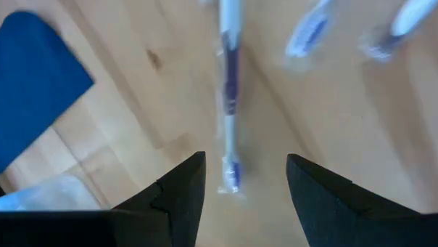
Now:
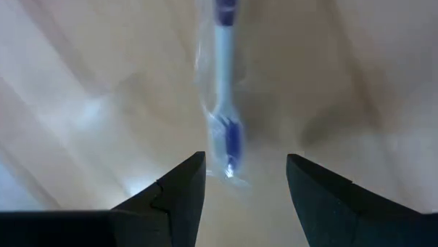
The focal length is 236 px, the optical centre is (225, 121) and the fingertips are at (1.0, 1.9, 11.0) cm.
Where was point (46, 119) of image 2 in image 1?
[123, 160]
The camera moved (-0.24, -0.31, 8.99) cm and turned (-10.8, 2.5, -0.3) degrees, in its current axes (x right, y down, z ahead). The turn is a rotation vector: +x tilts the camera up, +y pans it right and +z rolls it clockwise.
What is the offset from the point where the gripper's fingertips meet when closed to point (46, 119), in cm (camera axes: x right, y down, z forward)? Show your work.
In image 1: (123, 160)
Lens distortion: small
Without the rotation = (123, 160) rotated by (10.8, -2.5, 0.3) degrees = (112, 115)
Parallax in x = 112 - 46 = 66 px
Pixels from centre = 112 - 225 = -113 px
Depth = (focal length × move right - pixels from centre × move ahead) / parallax = (236 × (-0.24) - (-113) × 8.99) / 66 = (-56.64 - (-1015.87)) / 66 = 959.23 / 66 = 14.5 cm
Right of the camera ≈ -11.2 cm
Down from the camera ≈ -0.1 cm
From the fingertips = (right, down, depth) - fingertips = (-11.2, -0.1, 14.5) - (1.0, 1.9, 11.0) = (-12.2, -2.0, 3.5) cm
If I closed now, would that point be between the fingertips? no
